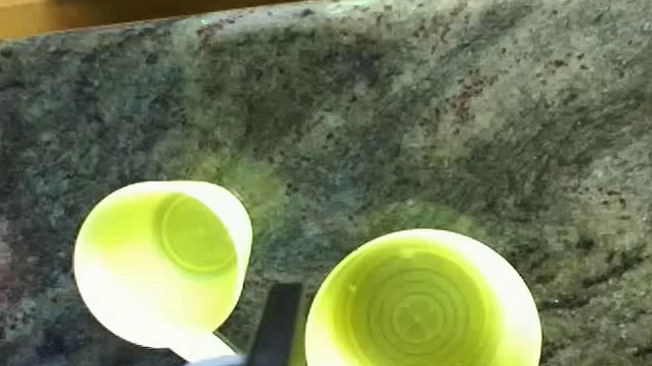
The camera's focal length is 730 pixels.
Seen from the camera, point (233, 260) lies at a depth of 41 centimeters.
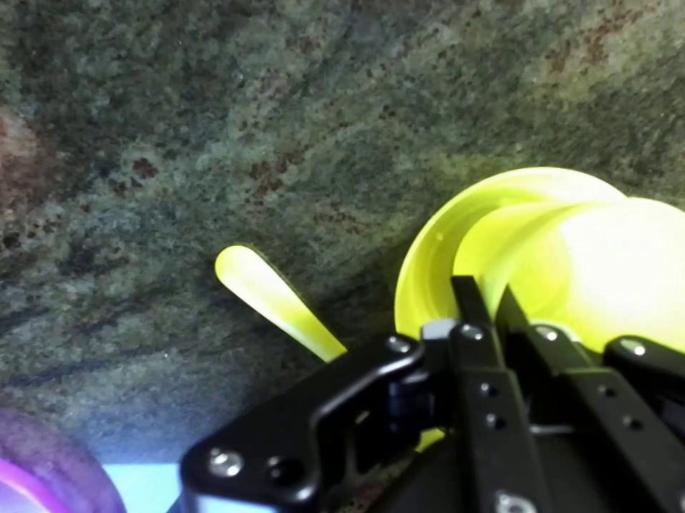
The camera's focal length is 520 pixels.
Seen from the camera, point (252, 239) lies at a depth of 26 centimeters.
